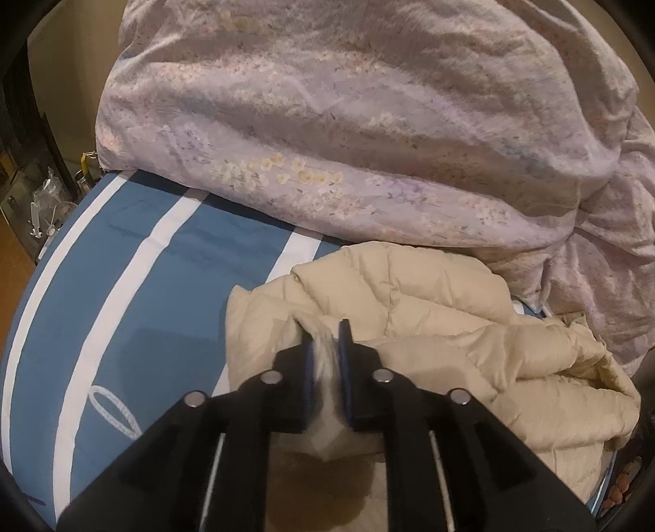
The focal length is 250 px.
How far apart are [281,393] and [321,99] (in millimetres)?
177

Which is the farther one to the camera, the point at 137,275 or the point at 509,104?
the point at 137,275

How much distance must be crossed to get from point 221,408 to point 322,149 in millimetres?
181

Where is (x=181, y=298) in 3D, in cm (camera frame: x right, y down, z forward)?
(-11.3, 2.3, 17.9)

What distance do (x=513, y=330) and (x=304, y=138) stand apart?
212 millimetres

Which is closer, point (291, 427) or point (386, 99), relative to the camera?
point (291, 427)

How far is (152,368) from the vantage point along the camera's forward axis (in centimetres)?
14.8

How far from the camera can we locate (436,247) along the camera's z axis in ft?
0.659

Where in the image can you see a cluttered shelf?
(37, 196)

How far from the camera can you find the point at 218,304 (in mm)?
184

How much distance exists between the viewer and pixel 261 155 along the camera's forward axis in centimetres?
19.2

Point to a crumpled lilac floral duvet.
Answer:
[368, 123]

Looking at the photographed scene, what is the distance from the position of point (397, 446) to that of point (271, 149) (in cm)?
20.9

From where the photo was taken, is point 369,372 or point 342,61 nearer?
point 369,372

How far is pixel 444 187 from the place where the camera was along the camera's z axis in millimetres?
180

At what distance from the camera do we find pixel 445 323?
0.174 metres

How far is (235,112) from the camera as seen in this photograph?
0.168 meters

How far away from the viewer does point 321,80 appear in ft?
0.461

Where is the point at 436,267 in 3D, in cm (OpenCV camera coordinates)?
(8.9, -0.2, 18.8)

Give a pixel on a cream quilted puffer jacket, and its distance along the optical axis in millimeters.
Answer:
[430,312], 176 millimeters
